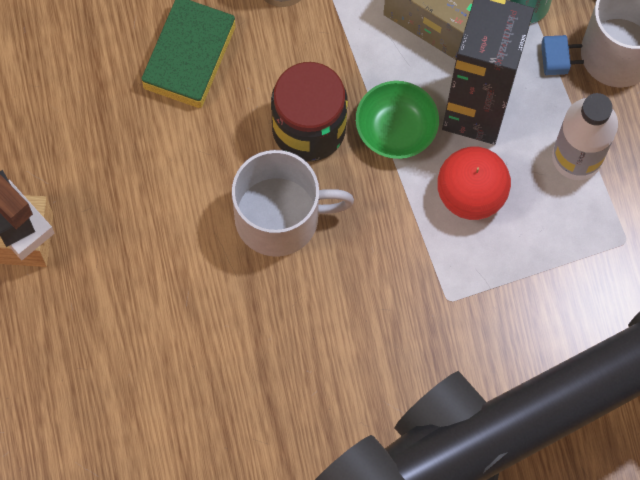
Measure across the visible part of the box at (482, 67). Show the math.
Actual size ≈ 5.9 cm
Opposite edges: (456, 60), (514, 76)
Size in pixels = sqrt((514 - 456)^2 + (76 - 60)^2) = 60 px
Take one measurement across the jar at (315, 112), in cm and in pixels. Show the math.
Actual size ≈ 7.8 cm
Opposite edges: (271, 112), (346, 112)
Size in pixels = 346 - 271 = 75 px
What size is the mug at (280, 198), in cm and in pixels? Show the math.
Actual size ≈ 10.6 cm
Opposite edges: (248, 160), (312, 236)
Size in pixels = sqrt((312 - 248)^2 + (236 - 160)^2) = 99 px
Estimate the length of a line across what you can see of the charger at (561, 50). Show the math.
Actual size ≈ 4.2 cm
Opposite edges: (560, 35), (564, 73)
Size in pixels = sqrt((564 - 560)^2 + (73 - 35)^2) = 38 px
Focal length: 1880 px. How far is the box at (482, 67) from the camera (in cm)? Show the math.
Depth = focal length * actual size / size in pixels = 1880 * 5.9 / 60 = 184.9 cm
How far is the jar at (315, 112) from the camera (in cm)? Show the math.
Depth = focal length * actual size / size in pixels = 1880 * 7.8 / 75 = 195.5 cm
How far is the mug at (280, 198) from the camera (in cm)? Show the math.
Depth = focal length * actual size / size in pixels = 1880 * 10.6 / 99 = 201.3 cm
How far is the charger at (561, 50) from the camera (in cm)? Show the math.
Depth = focal length * actual size / size in pixels = 1880 * 4.2 / 38 = 207.8 cm
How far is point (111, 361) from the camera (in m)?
1.96
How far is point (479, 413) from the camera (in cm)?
171.5
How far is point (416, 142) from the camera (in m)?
2.03
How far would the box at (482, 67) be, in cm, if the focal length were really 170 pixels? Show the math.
Depth = focal length * actual size / size in pixels = 170 * 5.9 / 60 = 16.7 cm
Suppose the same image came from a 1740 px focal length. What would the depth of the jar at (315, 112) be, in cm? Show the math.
Depth = focal length * actual size / size in pixels = 1740 * 7.8 / 75 = 181.0 cm
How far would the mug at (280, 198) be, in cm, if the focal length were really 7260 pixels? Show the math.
Depth = focal length * actual size / size in pixels = 7260 * 10.6 / 99 = 777.3 cm
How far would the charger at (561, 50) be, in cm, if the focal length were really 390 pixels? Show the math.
Depth = focal length * actual size / size in pixels = 390 * 4.2 / 38 = 43.1 cm
